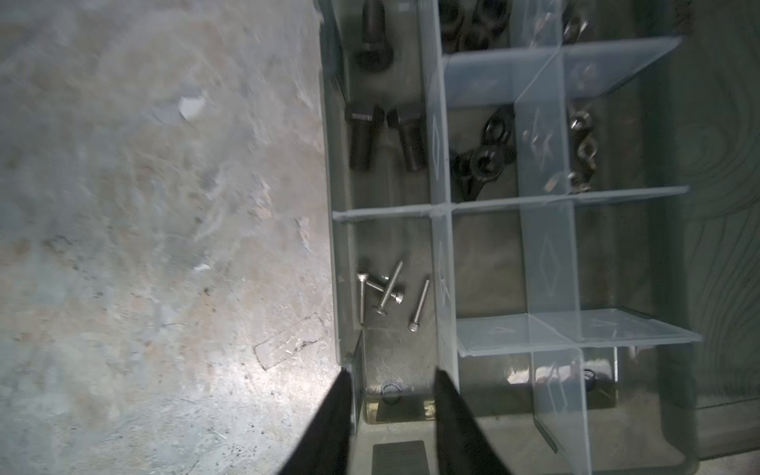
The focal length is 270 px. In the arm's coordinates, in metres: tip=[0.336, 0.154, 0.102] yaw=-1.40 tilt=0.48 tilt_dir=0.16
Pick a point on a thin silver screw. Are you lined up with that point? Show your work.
Thin silver screw: pixel (362, 276)
Going straight down, the gripper lands at: (384, 312)
Gap right in the image ≈ -0.015 m
Gap up in the image ≈ 0.025 m
Image right, in the arm's axes = (cos(yaw), sin(yaw)) = (cos(-1.40), sin(-1.40)) = (0.170, -0.985)
Image up, in the arm's axes = (-sin(yaw), cos(yaw)) = (0.985, 0.170)
Move = gap right · image right + gap up · image up = -0.015 · (0.170, -0.985) + 0.025 · (0.985, 0.170) = (0.022, 0.019) m
Target = tip + move = (0.336, 0.154) + (0.022, 0.019) = (0.358, 0.173) m
Distance to move = √(0.022² + 0.019²) = 0.029 m
Lined up (within 0.02 m)? 0.029 ≥ 0.02, so no
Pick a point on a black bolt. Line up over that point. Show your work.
Black bolt: pixel (405, 117)
Going straight down, the gripper lands at: (384, 312)
Gap right in the image ≈ 0.013 m
Gap up in the image ≈ 0.124 m
Image right, in the arm's axes = (cos(yaw), sin(yaw)) = (cos(-1.40), sin(-1.40)) = (0.170, -0.985)
Image up, in the arm's axes = (-sin(yaw), cos(yaw)) = (0.985, 0.170)
Move = gap right · image right + gap up · image up = 0.013 · (0.170, -0.985) + 0.124 · (0.985, 0.170) = (0.124, 0.008) m
Target = tip + move = (0.336, 0.154) + (0.124, 0.008) = (0.460, 0.162) m
Distance to move = √(0.124² + 0.008²) = 0.124 m
Lined up before moving (within 0.02 m)? 0.124 ≥ 0.02, so no
